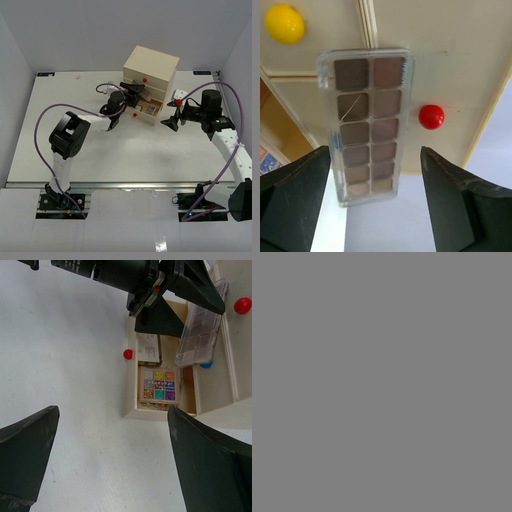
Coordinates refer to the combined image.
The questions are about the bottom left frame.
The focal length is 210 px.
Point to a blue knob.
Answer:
[206,365]

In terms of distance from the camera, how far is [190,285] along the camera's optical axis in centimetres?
22.0

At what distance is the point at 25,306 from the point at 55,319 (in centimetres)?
6.2

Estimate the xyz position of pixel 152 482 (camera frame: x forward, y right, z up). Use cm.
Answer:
(34.8, 4.6, -16.6)

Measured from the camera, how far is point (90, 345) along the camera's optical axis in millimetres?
406

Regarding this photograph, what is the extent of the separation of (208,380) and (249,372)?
76 millimetres

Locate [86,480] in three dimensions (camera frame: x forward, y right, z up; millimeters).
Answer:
(324, -63, -152)

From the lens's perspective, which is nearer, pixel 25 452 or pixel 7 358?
pixel 25 452

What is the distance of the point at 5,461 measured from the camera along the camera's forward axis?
0.08 metres

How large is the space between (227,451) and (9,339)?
402 millimetres

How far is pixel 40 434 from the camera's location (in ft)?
0.38

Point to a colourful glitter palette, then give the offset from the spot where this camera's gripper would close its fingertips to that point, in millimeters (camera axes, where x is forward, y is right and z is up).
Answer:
[159, 386], offset (225, 70, 18)

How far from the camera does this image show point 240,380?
0.25 metres

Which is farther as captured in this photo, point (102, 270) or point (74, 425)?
point (74, 425)

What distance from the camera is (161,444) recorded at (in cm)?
37.5

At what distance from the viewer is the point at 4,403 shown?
1.086ft

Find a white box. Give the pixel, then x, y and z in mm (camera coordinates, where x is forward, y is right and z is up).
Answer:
(148, 349), at (387, 43, 68)

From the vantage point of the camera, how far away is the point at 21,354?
1.199 feet

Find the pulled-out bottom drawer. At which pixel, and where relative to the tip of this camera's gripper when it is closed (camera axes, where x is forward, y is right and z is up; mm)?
(130, 386), offset (197, 18, 18)

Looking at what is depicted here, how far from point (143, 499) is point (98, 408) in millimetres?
170

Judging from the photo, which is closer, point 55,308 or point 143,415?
point 143,415
